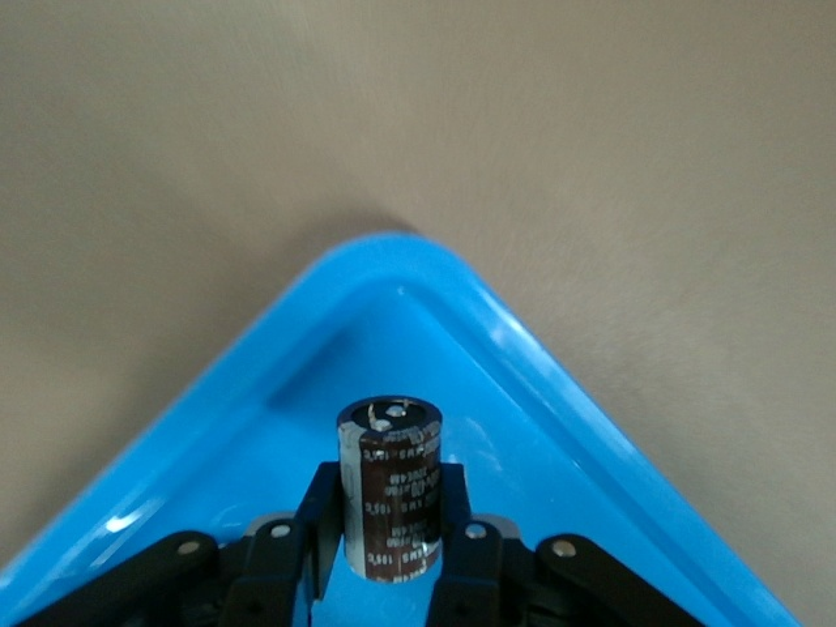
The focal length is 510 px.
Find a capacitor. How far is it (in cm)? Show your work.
Pixel: (389, 434)
Edge pixels: (389, 396), (389, 581)
Span in pixels = 581 − 396 = 185 px
True span ≈ 5.1 cm
Distance from the camera = focal length × true span / span in pixels = 510 × 5.1 / 185 = 14.1 cm
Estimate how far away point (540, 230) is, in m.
0.190
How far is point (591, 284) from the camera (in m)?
0.196
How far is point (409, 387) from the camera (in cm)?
20.2
